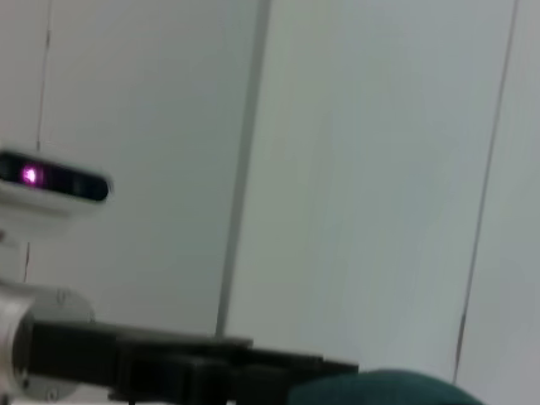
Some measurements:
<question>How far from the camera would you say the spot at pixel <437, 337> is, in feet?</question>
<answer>2.5</answer>
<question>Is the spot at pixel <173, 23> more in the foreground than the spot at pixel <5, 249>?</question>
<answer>No</answer>
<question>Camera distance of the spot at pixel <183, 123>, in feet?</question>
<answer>4.8</answer>
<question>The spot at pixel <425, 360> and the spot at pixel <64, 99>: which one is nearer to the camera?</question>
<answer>spot at pixel <425, 360></answer>
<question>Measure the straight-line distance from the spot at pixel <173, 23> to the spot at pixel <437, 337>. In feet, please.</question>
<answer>2.9</answer>
